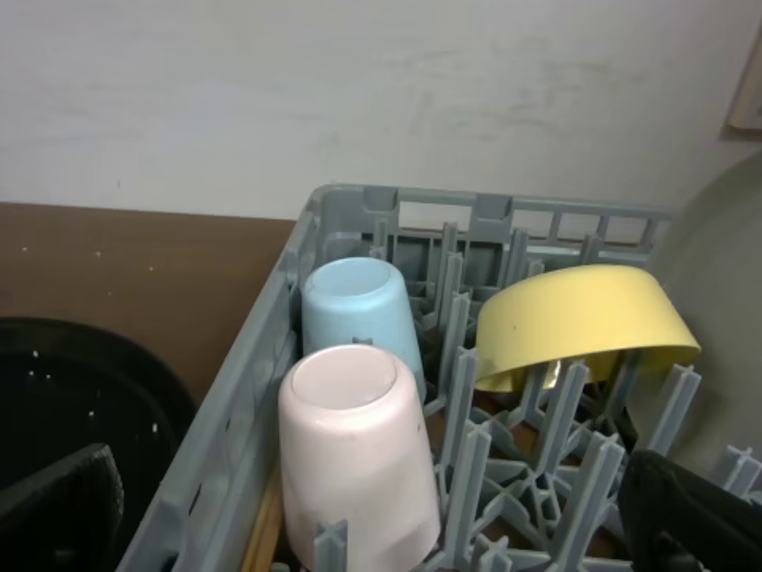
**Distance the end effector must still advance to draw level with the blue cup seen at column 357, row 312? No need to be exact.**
17 centimetres

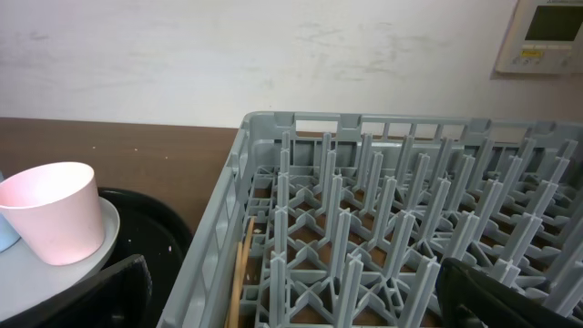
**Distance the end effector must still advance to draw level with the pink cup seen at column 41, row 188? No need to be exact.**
19 centimetres

